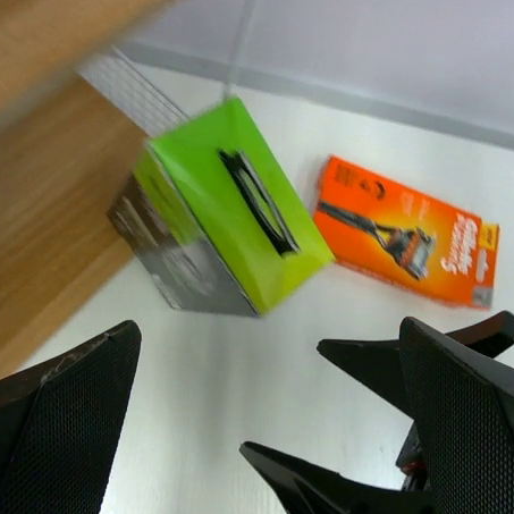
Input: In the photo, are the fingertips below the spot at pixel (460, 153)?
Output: Yes.
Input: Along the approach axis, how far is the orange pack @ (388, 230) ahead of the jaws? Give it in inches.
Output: Only counting the approach direction, the orange pack @ (388, 230) is forward of the fingertip plane by 8.8in.
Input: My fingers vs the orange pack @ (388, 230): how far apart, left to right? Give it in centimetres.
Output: For the fingers to line up with the orange pack @ (388, 230), the hand should shift 11.7cm to the right.
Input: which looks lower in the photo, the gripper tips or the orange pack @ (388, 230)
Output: The gripper tips are lower in the photo.
